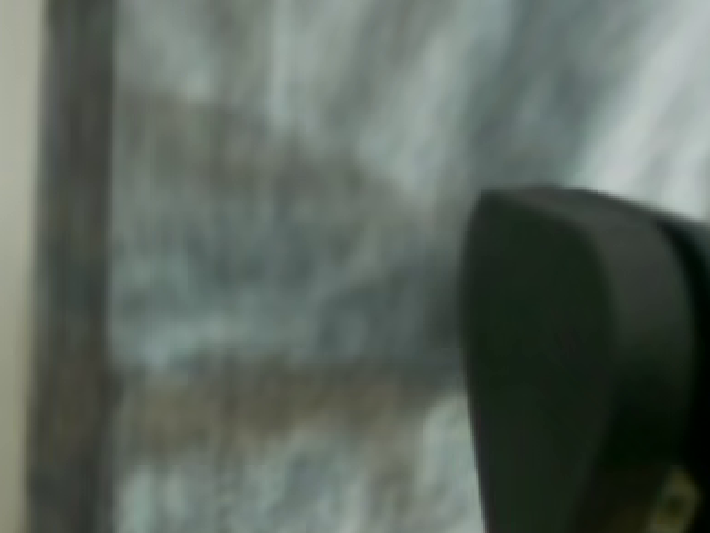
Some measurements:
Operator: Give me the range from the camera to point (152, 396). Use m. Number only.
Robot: 0.116
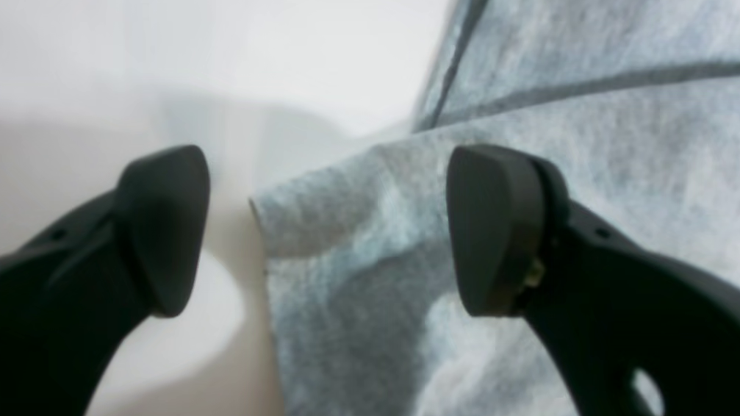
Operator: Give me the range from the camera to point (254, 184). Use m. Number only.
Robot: 0.135
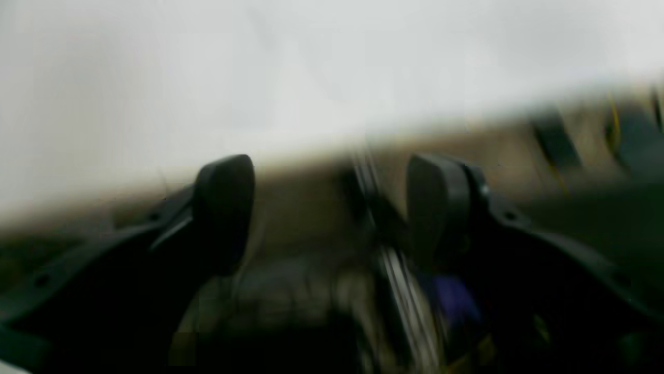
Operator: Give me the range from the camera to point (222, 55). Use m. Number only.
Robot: 0.173
